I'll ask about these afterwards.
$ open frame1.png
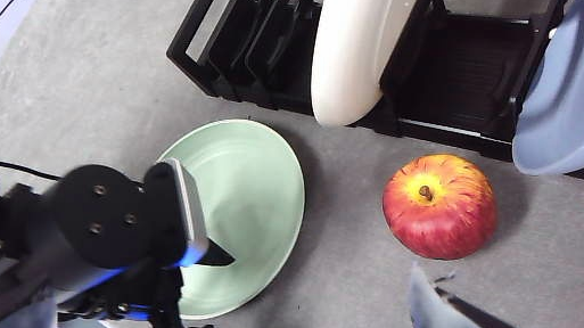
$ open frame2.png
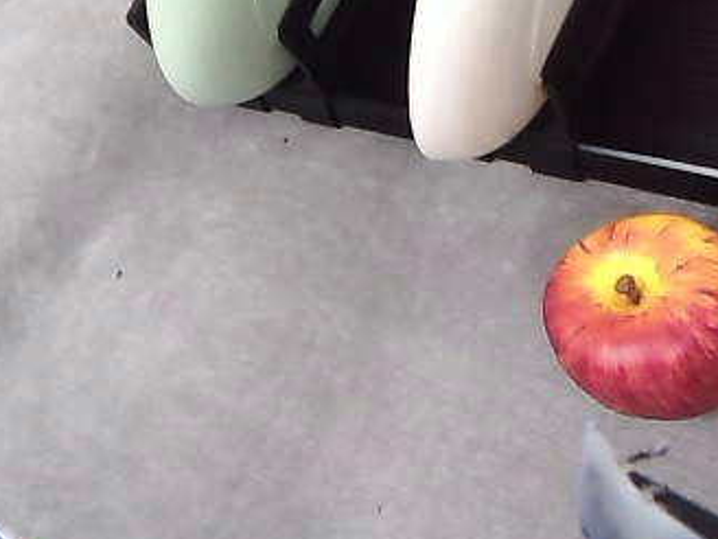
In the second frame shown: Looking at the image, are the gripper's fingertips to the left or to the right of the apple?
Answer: Left
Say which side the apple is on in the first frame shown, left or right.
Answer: Right
